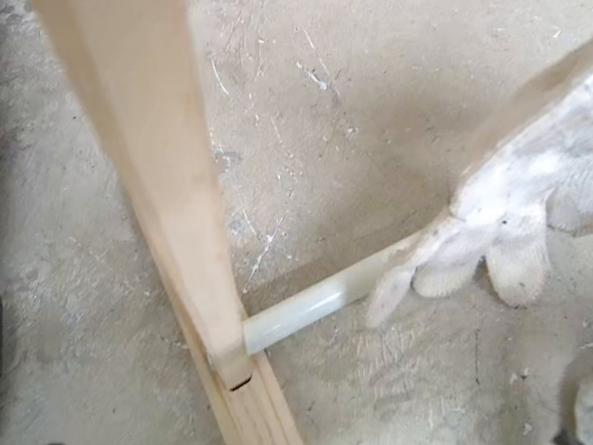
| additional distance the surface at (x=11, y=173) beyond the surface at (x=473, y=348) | 0.041 m |
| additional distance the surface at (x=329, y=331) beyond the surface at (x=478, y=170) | 0.091 m |
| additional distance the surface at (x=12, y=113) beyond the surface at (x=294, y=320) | 0.062 m |
